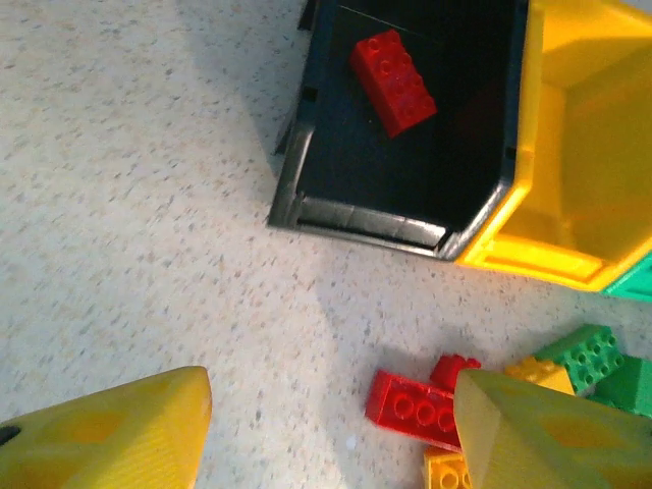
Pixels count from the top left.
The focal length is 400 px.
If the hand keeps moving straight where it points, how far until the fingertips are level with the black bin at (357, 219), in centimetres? I'd say 14.1 centimetres.
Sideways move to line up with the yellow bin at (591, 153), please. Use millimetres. Roughly 195 millimetres right for the yellow bin at (591, 153).
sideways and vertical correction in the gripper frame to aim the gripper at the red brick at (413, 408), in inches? In the gripper frame, pointing the fingers straight at the red brick at (413, 408) calls for a shift of 2.0 inches right and 5.0 inches down.
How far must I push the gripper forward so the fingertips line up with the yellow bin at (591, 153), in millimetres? 231 millimetres forward.
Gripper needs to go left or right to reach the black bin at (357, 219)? Right, judging by the image.
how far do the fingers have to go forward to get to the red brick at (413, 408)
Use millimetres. 105 millimetres forward.
